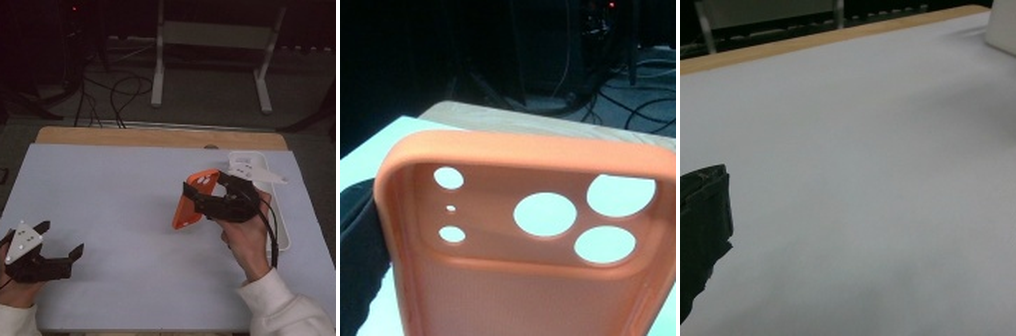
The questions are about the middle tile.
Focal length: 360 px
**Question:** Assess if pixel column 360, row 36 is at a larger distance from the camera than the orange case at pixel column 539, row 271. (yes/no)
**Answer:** yes

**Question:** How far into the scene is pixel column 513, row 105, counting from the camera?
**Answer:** 164.1 cm

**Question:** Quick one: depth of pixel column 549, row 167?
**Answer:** 7.2 cm

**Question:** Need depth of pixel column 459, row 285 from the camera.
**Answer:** 9.6 cm

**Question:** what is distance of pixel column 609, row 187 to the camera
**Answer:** 40.0 cm

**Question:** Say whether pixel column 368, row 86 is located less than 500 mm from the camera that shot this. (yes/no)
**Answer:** no

